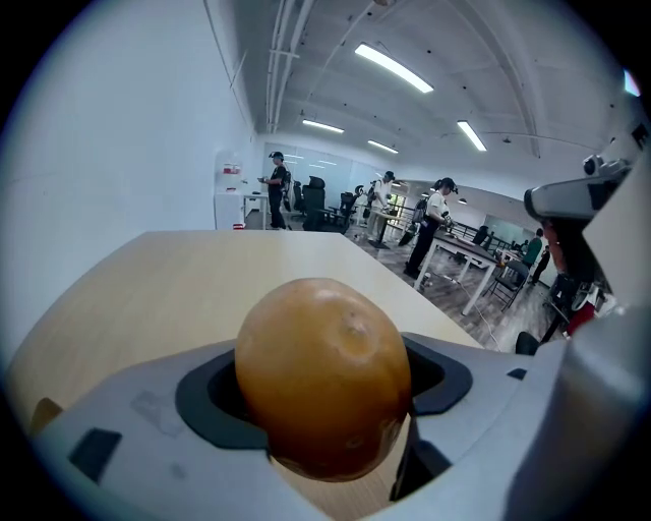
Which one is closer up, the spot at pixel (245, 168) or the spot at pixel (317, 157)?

spot at pixel (245, 168)

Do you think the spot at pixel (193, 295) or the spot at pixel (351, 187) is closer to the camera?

spot at pixel (193, 295)

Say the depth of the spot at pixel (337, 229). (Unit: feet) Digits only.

6.9

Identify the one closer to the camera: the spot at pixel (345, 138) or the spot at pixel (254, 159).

spot at pixel (254, 159)

